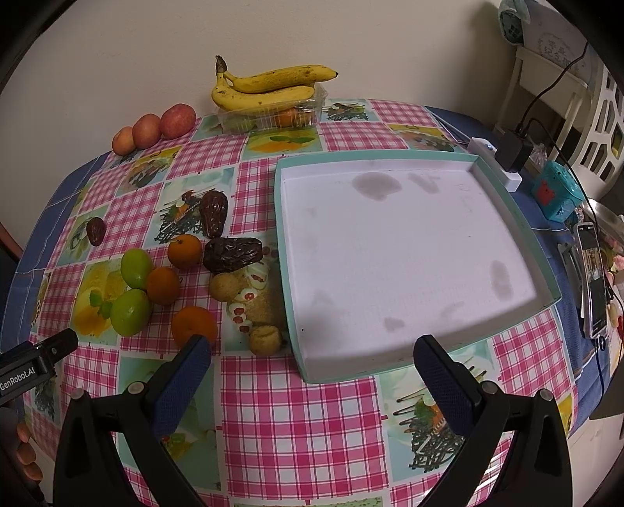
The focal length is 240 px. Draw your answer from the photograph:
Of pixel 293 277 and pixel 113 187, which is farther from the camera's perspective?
pixel 113 187

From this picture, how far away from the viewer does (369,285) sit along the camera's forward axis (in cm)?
20.3

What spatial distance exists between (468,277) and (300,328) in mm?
170

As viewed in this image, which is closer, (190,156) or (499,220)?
(499,220)

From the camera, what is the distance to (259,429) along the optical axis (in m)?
0.148

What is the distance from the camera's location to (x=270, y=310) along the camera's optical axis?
0.655 feet

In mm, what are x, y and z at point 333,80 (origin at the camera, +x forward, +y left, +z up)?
(388, -48, 396)

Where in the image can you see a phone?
(593,279)

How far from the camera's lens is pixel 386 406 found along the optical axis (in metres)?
0.154

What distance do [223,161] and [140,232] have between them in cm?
15.3

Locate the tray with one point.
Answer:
(291,273)

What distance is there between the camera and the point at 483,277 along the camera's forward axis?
200 millimetres

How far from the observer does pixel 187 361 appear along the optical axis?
0.079m

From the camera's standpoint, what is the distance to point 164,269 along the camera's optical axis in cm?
19.2

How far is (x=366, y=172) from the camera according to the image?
27.5 cm

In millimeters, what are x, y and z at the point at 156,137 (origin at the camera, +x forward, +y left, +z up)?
(374, 327, 279)

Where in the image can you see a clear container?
(273, 115)

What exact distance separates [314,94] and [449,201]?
0.908 ft

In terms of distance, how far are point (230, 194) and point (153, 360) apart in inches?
8.17

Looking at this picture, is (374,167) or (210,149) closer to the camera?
(374,167)
